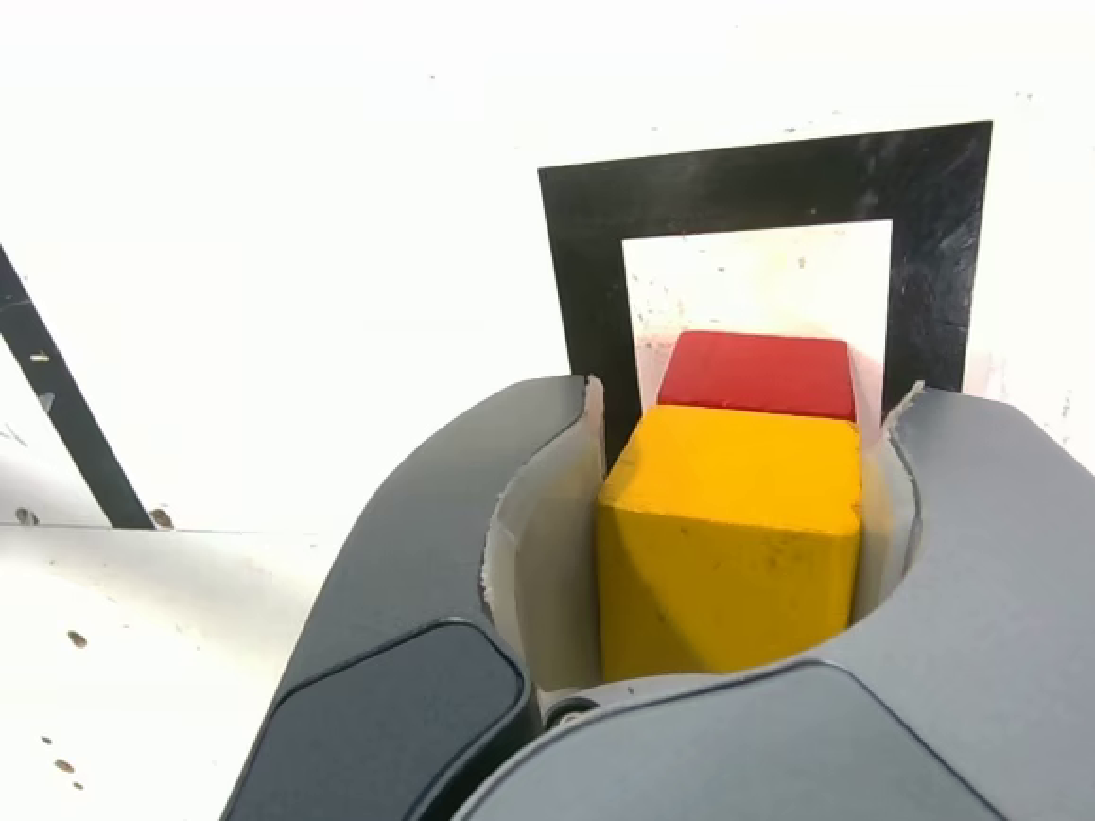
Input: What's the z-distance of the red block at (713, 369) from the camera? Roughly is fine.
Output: Its depth is about 162 mm.
